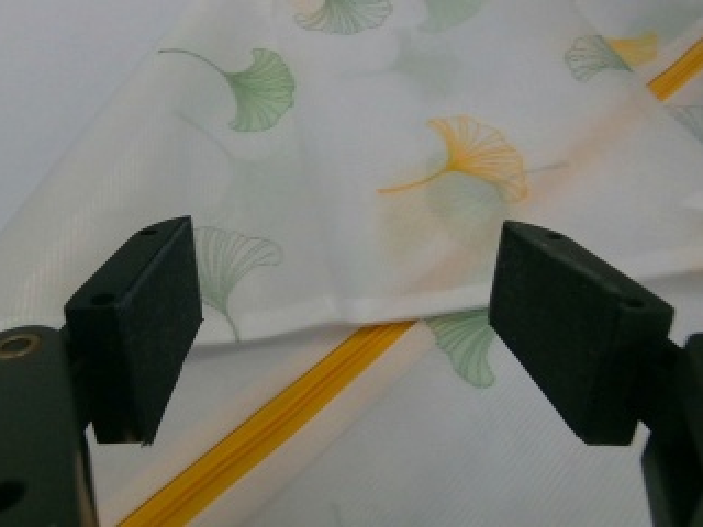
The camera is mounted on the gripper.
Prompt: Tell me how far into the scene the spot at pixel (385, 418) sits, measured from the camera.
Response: 0.148m

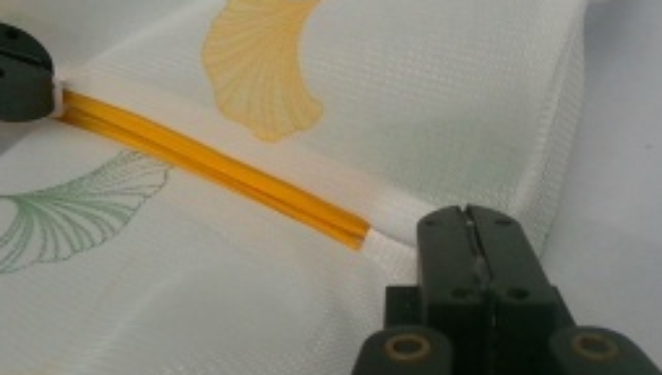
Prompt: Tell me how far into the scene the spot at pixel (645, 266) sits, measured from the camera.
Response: 0.093m

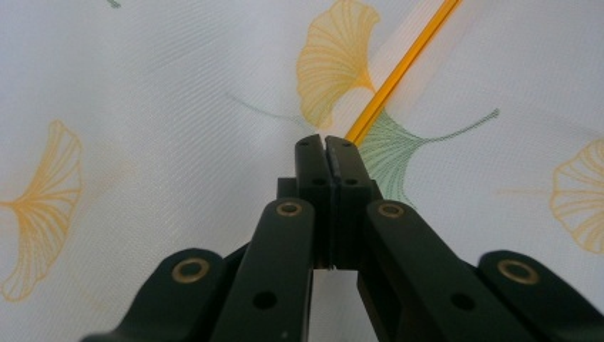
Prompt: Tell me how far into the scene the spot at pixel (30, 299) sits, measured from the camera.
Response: 0.100m

